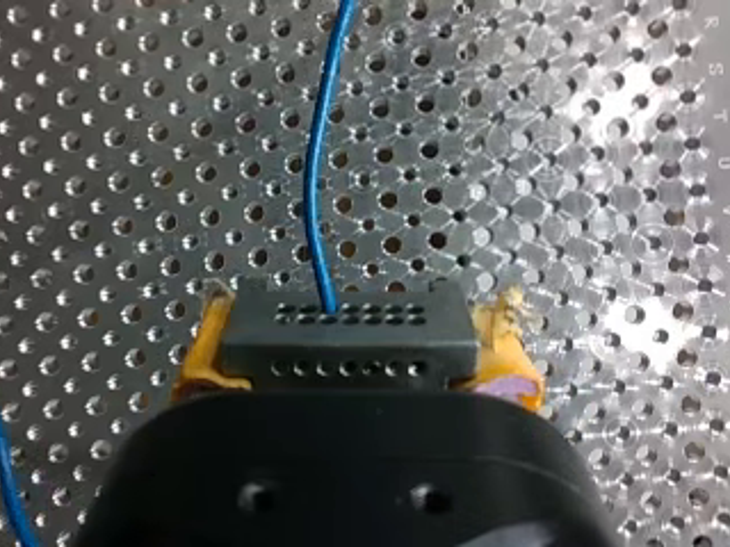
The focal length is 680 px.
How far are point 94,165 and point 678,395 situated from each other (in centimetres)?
27.8

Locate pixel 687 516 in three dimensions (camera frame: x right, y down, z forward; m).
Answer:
(0.138, 0.104, 0.297)

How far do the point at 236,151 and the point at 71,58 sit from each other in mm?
87

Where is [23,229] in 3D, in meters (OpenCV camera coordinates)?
(-0.156, -0.020, 0.310)

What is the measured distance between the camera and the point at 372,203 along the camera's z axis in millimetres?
303

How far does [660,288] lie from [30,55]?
0.983 ft

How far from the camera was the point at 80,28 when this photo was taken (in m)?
0.31

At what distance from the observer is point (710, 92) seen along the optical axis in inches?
11.72

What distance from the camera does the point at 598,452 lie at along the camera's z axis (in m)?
0.30

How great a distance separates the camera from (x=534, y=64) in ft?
0.99

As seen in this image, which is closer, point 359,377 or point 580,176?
point 359,377

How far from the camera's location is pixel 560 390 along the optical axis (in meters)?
0.30

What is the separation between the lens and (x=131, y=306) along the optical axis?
30.9 centimetres

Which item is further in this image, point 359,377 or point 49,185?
point 49,185

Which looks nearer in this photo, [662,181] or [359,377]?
[359,377]

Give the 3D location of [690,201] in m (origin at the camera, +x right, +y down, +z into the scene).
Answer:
(0.139, -0.031, 0.298)

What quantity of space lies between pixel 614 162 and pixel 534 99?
44mm

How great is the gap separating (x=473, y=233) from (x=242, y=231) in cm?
10.3

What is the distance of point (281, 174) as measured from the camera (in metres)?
0.30

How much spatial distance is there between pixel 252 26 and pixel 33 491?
0.23 m

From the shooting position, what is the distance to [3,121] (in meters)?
0.31
